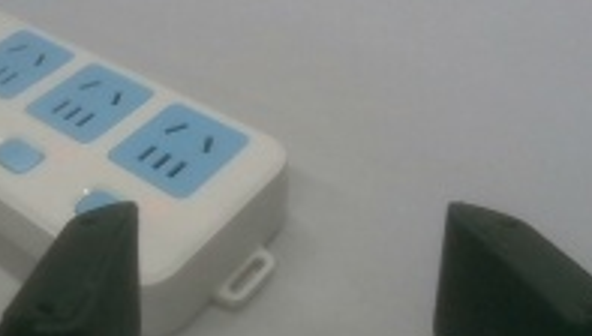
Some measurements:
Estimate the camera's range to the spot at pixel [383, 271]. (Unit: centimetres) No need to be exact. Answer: About 21 cm.
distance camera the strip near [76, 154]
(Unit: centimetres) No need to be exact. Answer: I'd say 21 cm.
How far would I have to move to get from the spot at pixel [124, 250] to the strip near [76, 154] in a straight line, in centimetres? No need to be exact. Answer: Approximately 13 cm.
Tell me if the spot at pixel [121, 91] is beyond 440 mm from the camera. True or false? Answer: false
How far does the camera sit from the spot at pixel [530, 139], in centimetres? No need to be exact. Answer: Estimated at 26 cm.
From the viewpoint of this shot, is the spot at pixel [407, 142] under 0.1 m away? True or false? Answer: false
